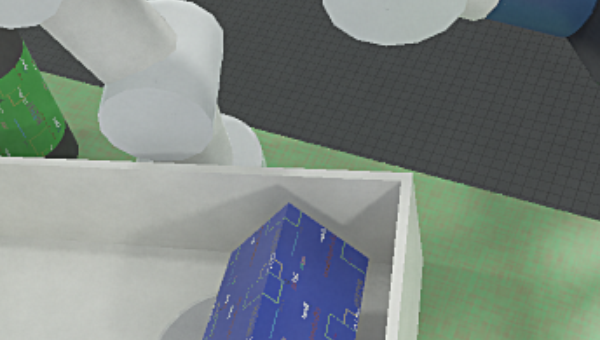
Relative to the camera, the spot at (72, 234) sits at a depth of 0.820 m.
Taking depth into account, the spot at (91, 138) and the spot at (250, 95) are 0.918 m apart.
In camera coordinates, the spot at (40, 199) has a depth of 0.779 m.
